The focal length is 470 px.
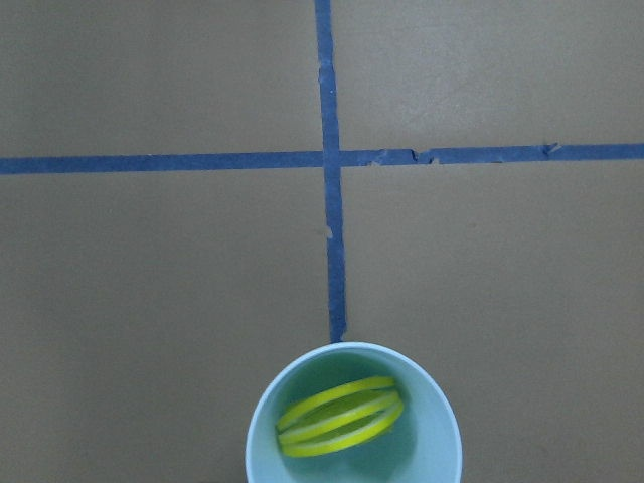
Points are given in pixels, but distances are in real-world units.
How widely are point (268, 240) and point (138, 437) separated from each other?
123mm

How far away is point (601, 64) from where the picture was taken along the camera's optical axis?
0.943ft

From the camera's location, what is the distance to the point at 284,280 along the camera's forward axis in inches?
10.17

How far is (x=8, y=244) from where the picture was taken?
0.258 meters

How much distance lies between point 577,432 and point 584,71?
0.212 m

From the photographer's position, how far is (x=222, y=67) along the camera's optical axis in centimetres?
28.0

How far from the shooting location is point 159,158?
0.883 ft

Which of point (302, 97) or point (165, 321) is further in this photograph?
point (302, 97)

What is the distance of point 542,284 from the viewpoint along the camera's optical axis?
262mm

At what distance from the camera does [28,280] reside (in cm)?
25.5

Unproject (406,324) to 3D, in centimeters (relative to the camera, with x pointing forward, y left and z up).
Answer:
(25.6, -4.5, -4.6)

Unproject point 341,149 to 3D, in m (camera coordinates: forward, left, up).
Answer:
(0.273, -0.011, 0.053)

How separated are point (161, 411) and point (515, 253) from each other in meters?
0.212

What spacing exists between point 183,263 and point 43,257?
0.254ft

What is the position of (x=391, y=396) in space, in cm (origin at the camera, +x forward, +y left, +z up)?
(20.9, -3.1, -7.0)

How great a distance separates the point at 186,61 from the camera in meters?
0.281

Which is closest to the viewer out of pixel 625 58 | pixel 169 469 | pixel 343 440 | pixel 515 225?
pixel 343 440

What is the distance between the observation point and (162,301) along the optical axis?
255mm

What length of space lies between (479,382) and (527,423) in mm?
32

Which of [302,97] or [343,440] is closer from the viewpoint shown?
[343,440]

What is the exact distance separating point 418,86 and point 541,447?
0.703 feet

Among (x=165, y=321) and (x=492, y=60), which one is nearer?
(x=165, y=321)

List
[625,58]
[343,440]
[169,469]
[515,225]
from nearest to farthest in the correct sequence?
[343,440] → [169,469] → [515,225] → [625,58]
